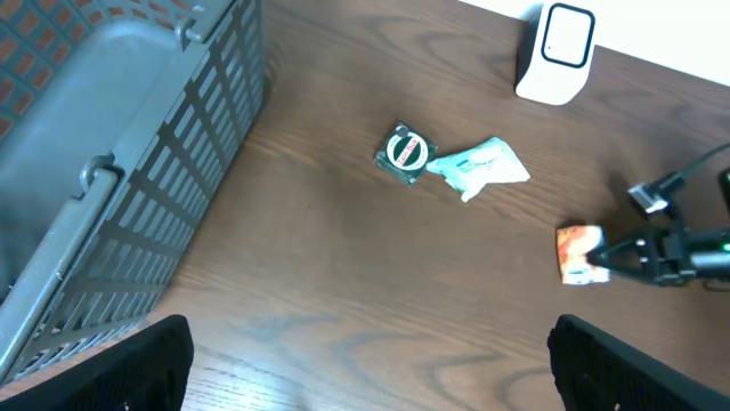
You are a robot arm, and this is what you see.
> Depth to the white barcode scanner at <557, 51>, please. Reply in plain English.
The white barcode scanner at <557, 51> is at a depth of 20.2 inches.
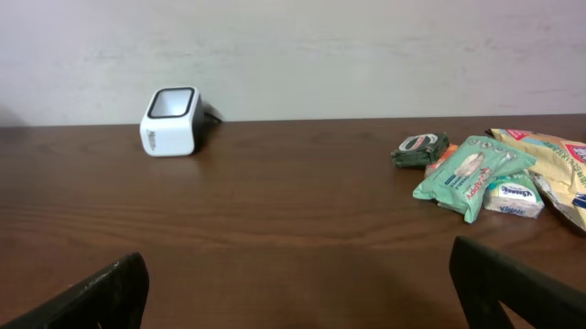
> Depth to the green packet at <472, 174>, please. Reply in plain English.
The green packet at <472, 174> is at a depth of 13.7 inches.
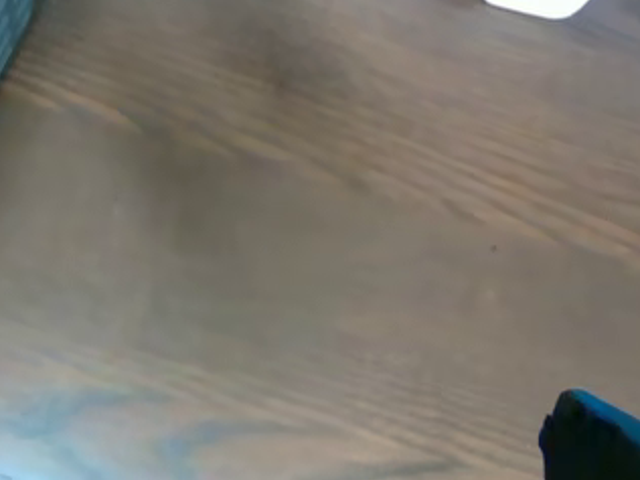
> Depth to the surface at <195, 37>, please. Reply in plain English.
The surface at <195, 37> is at a depth of 20.4 inches.
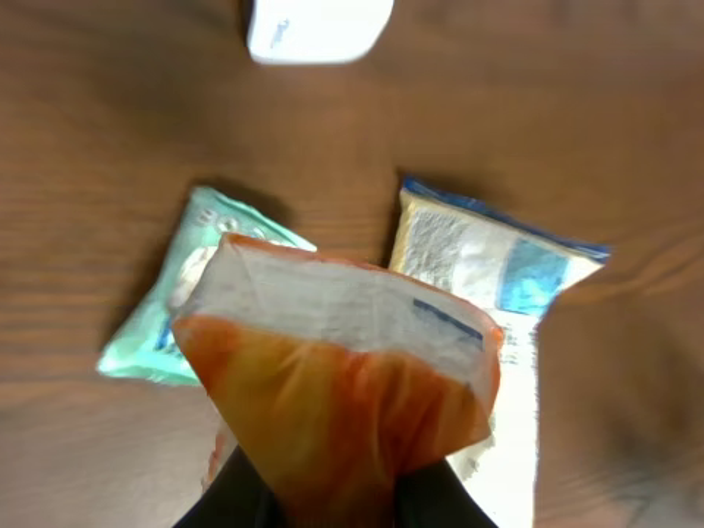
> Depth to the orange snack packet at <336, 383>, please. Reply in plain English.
The orange snack packet at <336, 383> is at a depth of 2.7 inches.
